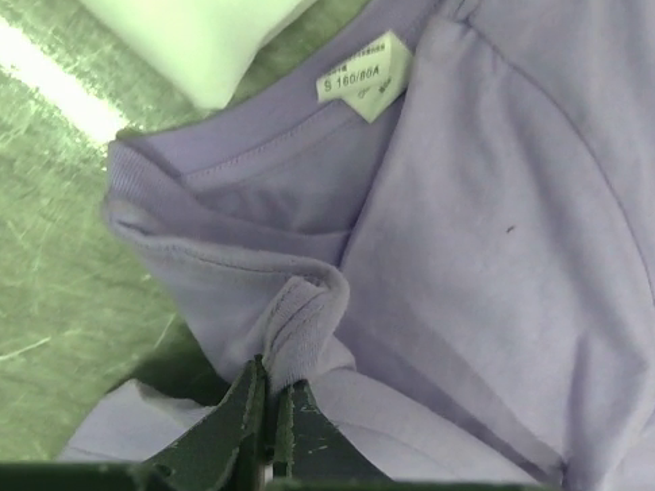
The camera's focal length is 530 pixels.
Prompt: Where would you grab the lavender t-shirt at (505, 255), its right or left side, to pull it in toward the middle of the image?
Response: Left.

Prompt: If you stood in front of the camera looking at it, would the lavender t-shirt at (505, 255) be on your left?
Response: Yes.

